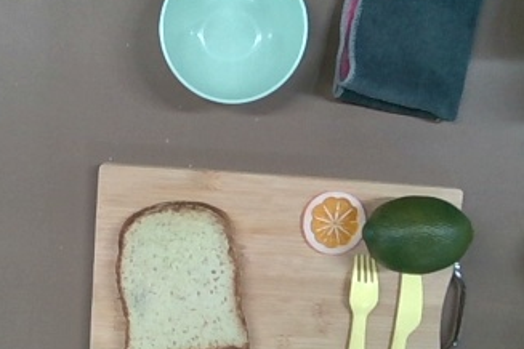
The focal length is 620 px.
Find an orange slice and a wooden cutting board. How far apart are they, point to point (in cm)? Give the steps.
Orange slice: pixel (334, 216), depth ~ 55.9 cm
Wooden cutting board: pixel (294, 285), depth ~ 57.2 cm
Gap across the image ~ 7.2 cm
Depth gap = 57.2 - 55.9 = 1.3 cm
Straight-line distance = sqrt(gap across the image**2 + depth gap**2) = sqrt(7.2**2 + 1.3**2) = 7.3 cm
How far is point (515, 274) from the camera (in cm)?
57.7
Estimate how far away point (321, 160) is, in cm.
56.9
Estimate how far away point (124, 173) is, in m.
0.56
